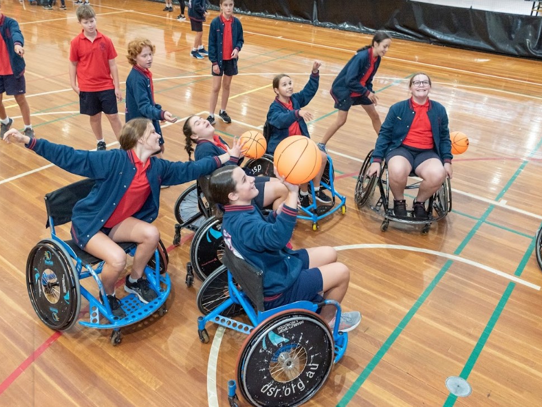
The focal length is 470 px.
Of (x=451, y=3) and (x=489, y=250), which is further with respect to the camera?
(x=451, y=3)

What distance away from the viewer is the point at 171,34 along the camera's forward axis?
1119 centimetres

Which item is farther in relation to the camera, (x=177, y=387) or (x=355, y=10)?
(x=355, y=10)

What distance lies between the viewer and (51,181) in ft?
15.4

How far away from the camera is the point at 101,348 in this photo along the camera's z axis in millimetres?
2888

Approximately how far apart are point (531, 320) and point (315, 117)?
4073 mm

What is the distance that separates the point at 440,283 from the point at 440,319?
0.41 metres

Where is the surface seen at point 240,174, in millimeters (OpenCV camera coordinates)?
(-156, -152, 2420)

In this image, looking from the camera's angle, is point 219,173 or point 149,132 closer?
point 219,173

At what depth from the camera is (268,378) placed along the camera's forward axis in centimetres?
238

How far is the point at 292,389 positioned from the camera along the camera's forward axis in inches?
96.7

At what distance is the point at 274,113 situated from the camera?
3.98 metres

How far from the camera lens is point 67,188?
2.90 meters

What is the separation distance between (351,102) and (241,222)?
3.09 m

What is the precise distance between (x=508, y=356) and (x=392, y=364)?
2.45ft

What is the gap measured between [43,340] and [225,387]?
121 cm

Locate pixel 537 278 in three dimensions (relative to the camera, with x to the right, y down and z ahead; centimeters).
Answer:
(205, 58, 364)

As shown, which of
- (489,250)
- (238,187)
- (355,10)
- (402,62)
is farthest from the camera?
(355,10)

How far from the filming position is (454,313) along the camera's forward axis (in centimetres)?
326

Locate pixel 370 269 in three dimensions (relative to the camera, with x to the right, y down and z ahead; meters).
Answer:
(0.78, 0.51, 3.67)

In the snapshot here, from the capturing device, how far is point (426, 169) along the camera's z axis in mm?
3948

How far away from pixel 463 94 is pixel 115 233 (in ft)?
22.1

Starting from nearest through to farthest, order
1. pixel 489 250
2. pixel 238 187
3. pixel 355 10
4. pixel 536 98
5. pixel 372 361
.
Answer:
pixel 238 187 → pixel 372 361 → pixel 489 250 → pixel 536 98 → pixel 355 10
